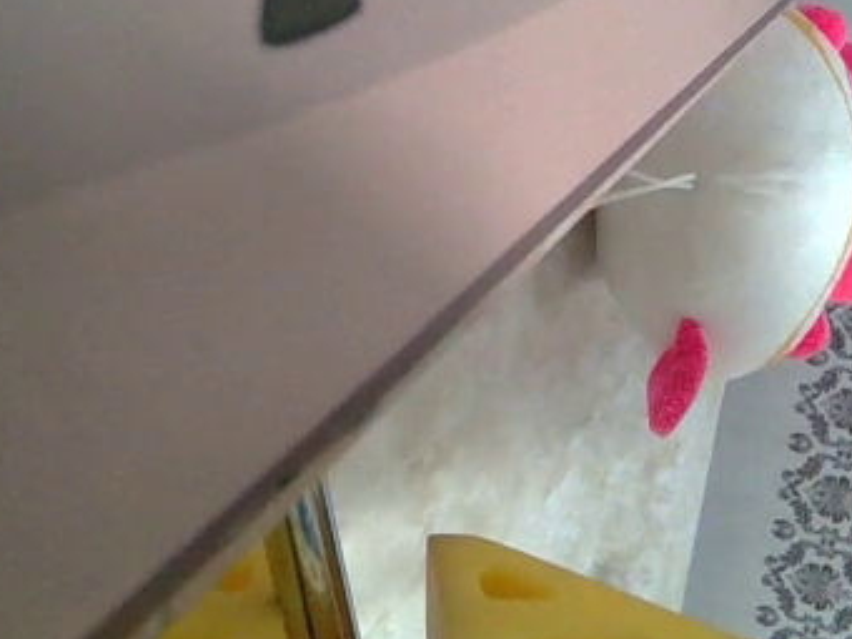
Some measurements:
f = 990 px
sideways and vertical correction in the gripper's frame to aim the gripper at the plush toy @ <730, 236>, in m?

Move the gripper 0.102 meters right and 0.057 meters down.

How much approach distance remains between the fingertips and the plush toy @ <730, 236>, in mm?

Roughly 184 millimeters.

